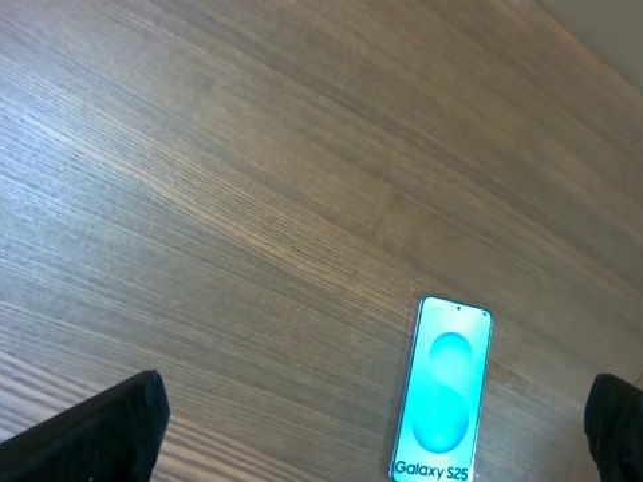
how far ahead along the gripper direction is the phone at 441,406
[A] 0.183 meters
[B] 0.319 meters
[A]

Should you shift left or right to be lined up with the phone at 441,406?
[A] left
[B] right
[B]

